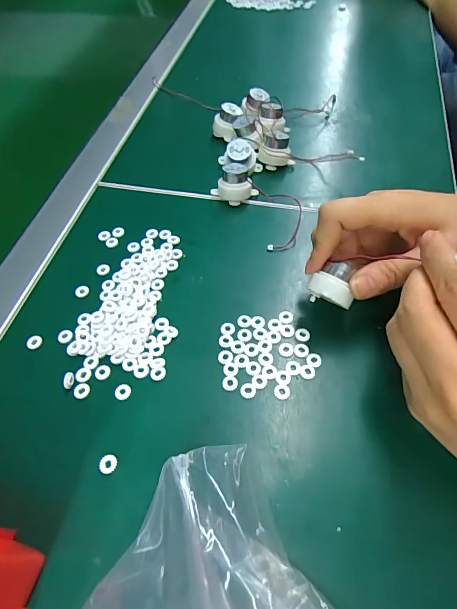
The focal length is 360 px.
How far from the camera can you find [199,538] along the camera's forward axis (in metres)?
0.149

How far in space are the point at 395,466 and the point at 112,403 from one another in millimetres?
192

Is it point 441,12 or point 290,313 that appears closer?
point 290,313

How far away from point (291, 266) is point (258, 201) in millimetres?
82

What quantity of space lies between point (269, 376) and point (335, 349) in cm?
5.6

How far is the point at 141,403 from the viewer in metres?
0.246

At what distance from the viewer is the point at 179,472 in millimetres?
167

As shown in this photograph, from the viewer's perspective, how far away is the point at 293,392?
0.247 m

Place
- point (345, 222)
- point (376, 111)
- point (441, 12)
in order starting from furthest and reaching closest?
point (441, 12) > point (376, 111) > point (345, 222)

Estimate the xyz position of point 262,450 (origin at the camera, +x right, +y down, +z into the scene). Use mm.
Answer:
(22, 93, 232)

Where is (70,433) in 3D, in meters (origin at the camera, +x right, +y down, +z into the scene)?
(-0.103, 0.084, 0.238)

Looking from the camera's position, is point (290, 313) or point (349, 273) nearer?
point (349, 273)

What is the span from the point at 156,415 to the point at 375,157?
33.5cm

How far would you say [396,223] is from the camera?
23.0 centimetres

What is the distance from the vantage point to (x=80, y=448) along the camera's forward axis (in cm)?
23.3

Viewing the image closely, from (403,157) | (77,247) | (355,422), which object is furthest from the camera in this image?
(403,157)

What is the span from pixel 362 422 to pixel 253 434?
0.081 meters

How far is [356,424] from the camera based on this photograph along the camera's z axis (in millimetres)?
256

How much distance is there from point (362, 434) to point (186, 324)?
0.148 metres

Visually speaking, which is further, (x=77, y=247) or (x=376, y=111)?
(x=376, y=111)

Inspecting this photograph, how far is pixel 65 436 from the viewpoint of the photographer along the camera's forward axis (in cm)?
23.7

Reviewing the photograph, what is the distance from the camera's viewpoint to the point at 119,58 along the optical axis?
0.604 m

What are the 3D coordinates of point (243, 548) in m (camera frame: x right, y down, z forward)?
(0.007, 0.121, 0.180)
